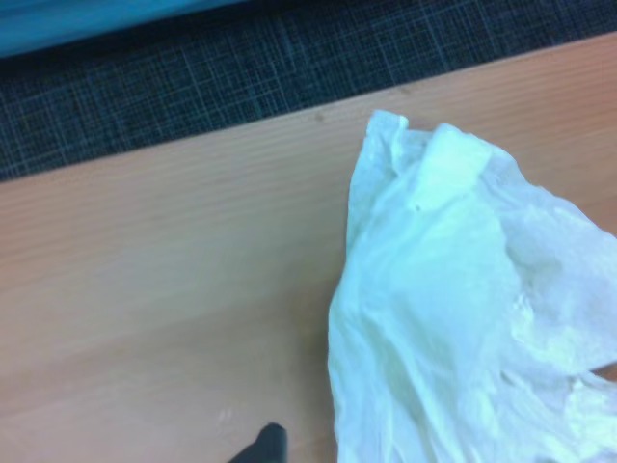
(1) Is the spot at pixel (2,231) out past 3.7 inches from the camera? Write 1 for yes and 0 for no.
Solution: 1
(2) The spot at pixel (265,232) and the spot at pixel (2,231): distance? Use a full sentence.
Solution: The direct distance between the spot at pixel (265,232) and the spot at pixel (2,231) works out to 3.8 inches.
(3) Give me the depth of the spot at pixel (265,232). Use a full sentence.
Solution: The spot at pixel (265,232) has a depth from the camera of 8.9 inches.
